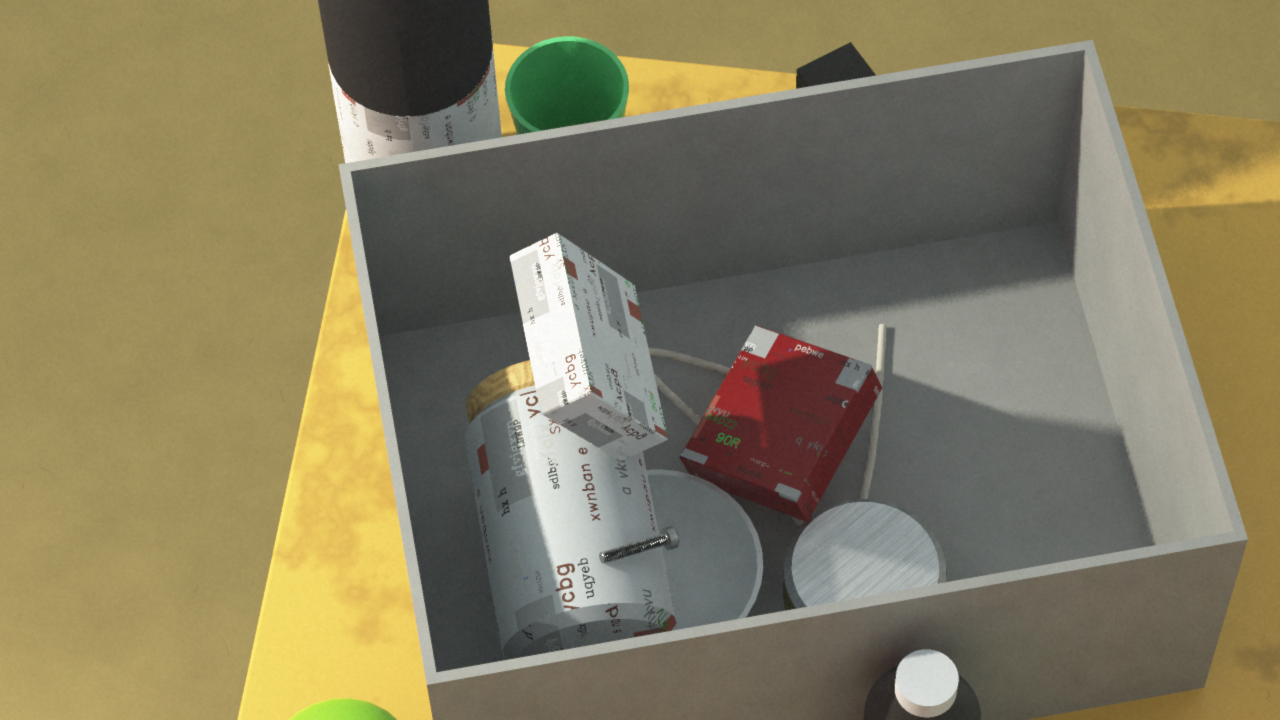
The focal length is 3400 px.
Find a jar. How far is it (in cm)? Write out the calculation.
Location: (559, 526)
Edges: (479, 517), (649, 486)
Span in pixels = √((649 - 479)² + (517 - 486)²) = 173 px
Physical span ≈ 8.8 cm
Depth = focal length × physical span / span in pixels = 3400 × 8.8 / 173 = 172.9 cm
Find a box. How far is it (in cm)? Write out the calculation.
Location: (781, 422)
Edges: (739, 496), (822, 348)
Span in pixels = √((822 - 739)² + (496 - 348)²) = 170 px
Physical span ≈ 9.1 cm
Depth = focal length × physical span / span in pixels = 3400 × 9.1 / 170 = 182.0 cm
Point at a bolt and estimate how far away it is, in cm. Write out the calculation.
Location: (643, 545)
Edges: (599, 558), (677, 536)
Span in pixels = √((677 - 599)² + (558 - 536)²) = 81 px
Physical span ≈ 4.2 cm
Depth = focal length × physical span / span in pixels = 3400 × 4.2 / 81 = 176.3 cm
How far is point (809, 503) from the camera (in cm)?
178.5
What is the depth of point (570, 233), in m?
1.84
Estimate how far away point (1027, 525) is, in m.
1.83
